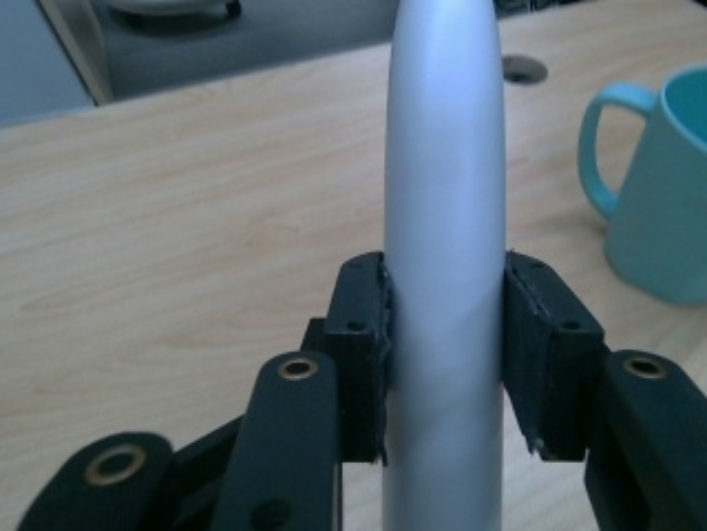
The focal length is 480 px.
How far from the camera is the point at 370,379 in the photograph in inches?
2.86

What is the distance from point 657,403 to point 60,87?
146.3 centimetres

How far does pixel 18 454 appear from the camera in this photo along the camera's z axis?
226mm

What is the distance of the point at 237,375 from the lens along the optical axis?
244mm

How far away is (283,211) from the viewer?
1.026ft

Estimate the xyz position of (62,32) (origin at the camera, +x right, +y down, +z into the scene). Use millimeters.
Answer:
(-664, -536, 1150)

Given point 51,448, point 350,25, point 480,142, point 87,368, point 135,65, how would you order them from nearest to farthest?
point 480,142, point 51,448, point 87,368, point 135,65, point 350,25

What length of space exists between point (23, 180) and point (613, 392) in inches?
15.28

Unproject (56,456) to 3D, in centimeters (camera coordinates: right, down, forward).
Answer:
(-13.2, 8.6, 22.4)

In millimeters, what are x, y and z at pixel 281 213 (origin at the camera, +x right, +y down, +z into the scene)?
(-45, -33, 312)

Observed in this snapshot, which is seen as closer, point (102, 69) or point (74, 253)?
point (74, 253)

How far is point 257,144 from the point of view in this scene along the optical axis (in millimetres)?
356

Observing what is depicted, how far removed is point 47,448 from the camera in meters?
0.227

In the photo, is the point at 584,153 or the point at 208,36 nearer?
the point at 584,153

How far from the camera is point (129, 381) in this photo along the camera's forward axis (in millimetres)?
245

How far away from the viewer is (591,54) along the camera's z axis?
41.8 centimetres

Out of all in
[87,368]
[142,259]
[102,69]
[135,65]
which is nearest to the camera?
[87,368]

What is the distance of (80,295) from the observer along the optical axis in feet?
0.917

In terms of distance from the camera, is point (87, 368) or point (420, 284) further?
point (87, 368)

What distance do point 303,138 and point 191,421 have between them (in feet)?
0.699

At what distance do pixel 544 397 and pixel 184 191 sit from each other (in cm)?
30.1

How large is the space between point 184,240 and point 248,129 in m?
0.111
